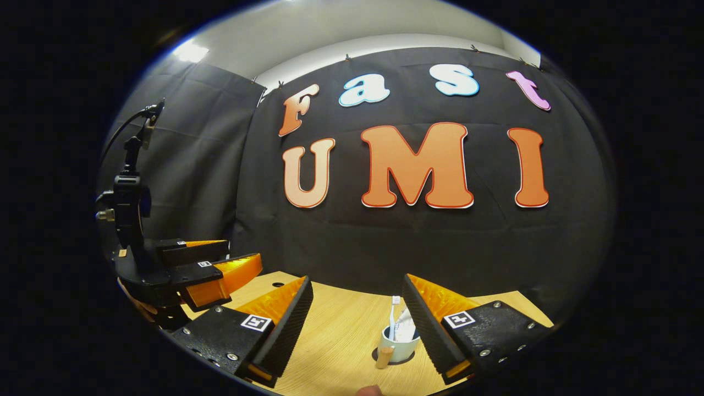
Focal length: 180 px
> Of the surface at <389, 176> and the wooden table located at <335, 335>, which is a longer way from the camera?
The surface at <389, 176>
